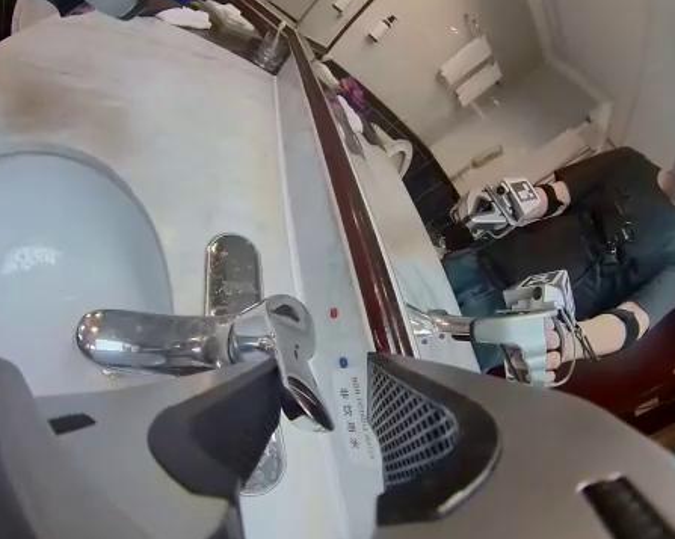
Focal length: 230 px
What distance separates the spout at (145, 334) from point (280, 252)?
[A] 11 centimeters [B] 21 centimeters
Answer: [B] 21 centimeters
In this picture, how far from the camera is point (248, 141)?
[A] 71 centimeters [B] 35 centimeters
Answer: [B] 35 centimeters
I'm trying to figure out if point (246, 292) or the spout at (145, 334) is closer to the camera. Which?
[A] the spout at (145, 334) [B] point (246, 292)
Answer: [A] the spout at (145, 334)
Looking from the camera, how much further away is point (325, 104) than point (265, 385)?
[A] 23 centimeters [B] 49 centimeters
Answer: [A] 23 centimeters
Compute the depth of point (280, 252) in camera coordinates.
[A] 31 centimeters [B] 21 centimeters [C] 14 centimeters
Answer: [A] 31 centimeters
